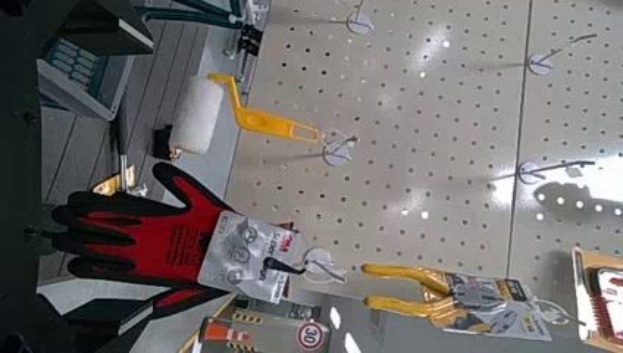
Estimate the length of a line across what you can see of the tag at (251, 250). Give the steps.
Actual size ≈ 7.4 cm
Edge pixels: (238, 292), (261, 221)
Size in the image = sqrt((261 - 238)^2 + (292 - 221)^2) = 75 px
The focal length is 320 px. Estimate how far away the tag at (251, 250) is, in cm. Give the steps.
Distance from the camera = focal length * actual size / size in the image = 320 * 7.4 / 75 = 31.6 cm
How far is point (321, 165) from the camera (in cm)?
43.5
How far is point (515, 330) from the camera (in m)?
0.329
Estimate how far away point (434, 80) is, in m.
0.467
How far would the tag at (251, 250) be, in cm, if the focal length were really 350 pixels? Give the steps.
Distance from the camera = focal length * actual size / size in the image = 350 * 7.4 / 75 = 34.5 cm
